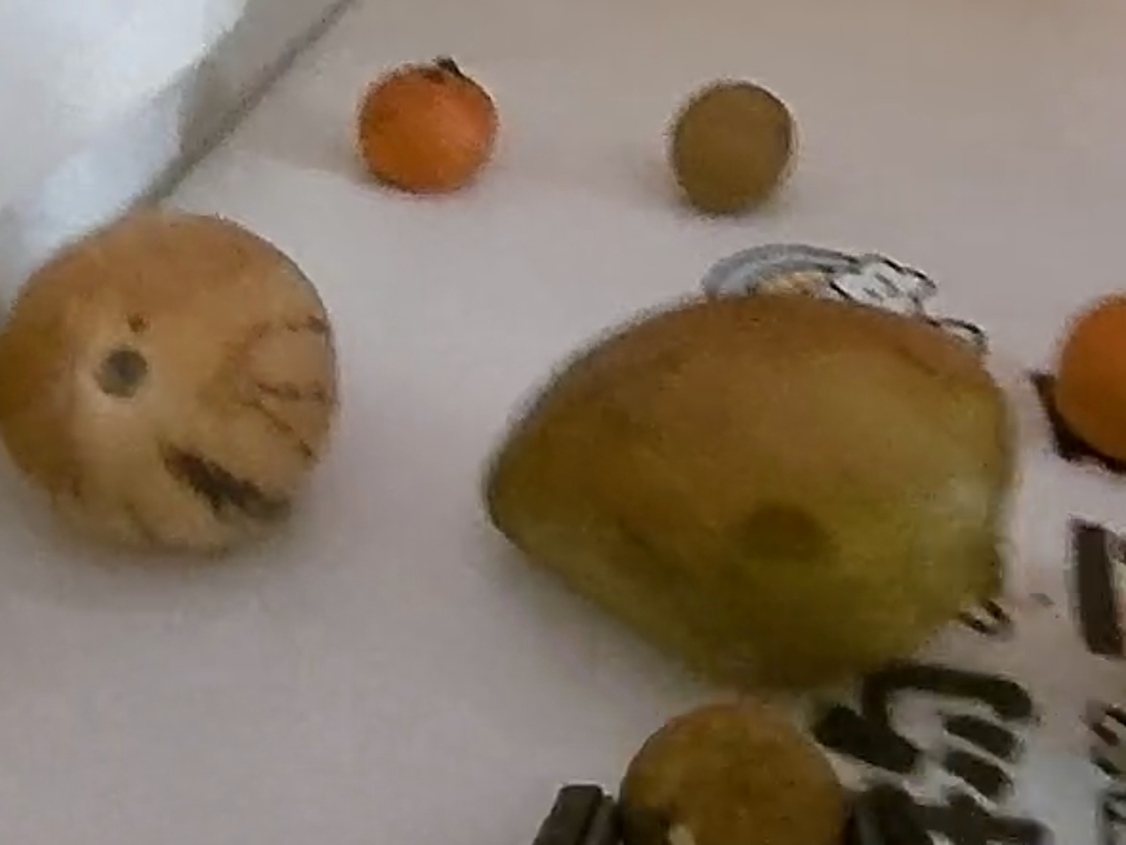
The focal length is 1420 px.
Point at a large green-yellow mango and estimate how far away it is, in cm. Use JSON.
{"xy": [760, 487], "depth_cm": 17.0}
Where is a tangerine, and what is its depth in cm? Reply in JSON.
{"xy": [430, 128], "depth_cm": 28.2}
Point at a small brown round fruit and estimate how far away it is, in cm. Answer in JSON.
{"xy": [735, 815], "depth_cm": 15.2}
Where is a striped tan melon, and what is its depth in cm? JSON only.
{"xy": [163, 382], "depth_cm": 17.9}
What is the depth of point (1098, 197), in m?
0.334
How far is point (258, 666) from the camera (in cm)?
18.7
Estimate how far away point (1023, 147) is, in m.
0.348
